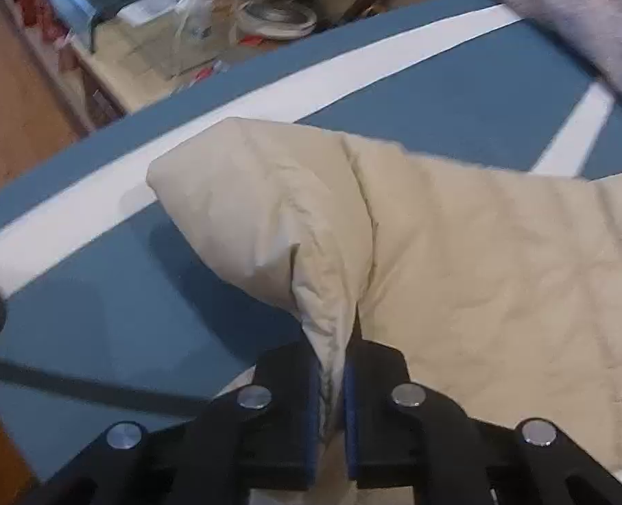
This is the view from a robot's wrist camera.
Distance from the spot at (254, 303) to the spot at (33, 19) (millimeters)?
About 1401mm.
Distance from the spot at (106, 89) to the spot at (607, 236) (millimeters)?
About 819mm.
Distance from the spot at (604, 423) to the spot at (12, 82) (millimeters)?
About 1591mm.
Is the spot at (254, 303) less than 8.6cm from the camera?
no
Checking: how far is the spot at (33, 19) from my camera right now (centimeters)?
97.3cm from the camera.
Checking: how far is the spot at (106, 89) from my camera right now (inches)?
Roughly 27.7in.
